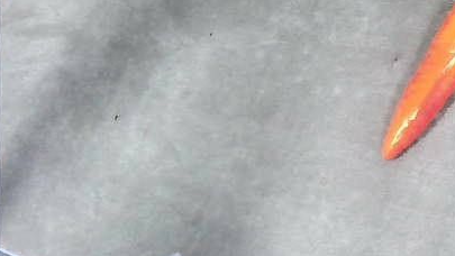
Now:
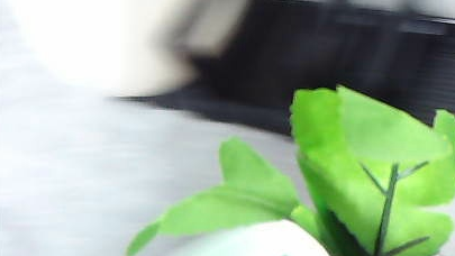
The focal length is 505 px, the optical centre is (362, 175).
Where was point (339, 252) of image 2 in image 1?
moved
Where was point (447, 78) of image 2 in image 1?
out of view
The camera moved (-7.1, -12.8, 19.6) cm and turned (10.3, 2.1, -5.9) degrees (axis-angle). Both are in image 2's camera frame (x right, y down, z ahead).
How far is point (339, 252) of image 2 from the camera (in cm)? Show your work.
Match in image 1: it moved, so can't triangulate
Estimated depth ≈ 11.7 cm
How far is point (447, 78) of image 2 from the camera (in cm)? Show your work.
Match in image 1: out of view, so can't triangulate
Estimated depth ≈ 33.1 cm
